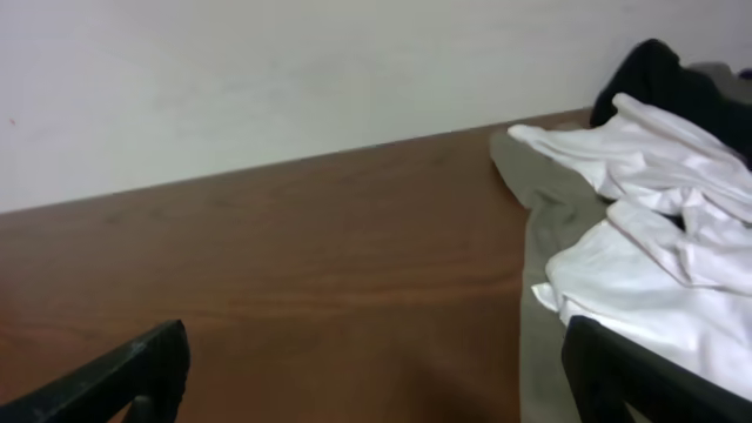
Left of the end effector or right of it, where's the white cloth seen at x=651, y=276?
Right.

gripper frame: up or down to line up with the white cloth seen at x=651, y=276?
Down.

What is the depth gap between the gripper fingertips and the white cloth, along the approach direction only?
13.8 cm.

